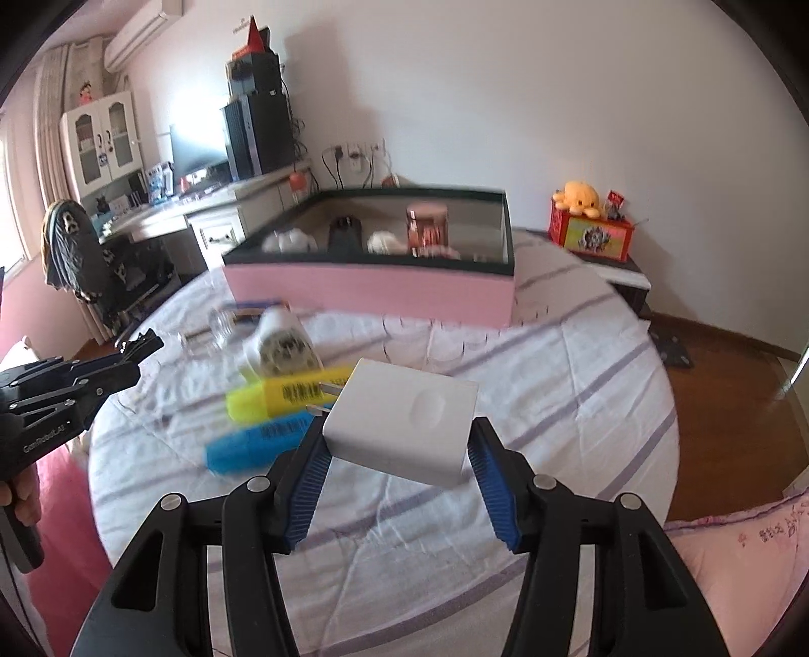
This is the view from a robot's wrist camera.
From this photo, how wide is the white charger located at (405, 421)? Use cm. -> approximately 4.8 centimeters
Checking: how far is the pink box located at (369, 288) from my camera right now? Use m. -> approximately 0.252 meters
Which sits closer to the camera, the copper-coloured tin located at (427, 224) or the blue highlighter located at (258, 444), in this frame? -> the blue highlighter
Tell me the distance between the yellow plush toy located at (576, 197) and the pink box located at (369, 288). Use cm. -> approximately 106.6 centimeters
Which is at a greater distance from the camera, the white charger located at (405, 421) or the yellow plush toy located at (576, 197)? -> the yellow plush toy
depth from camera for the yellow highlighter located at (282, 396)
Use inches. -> approximately 7.3 inches
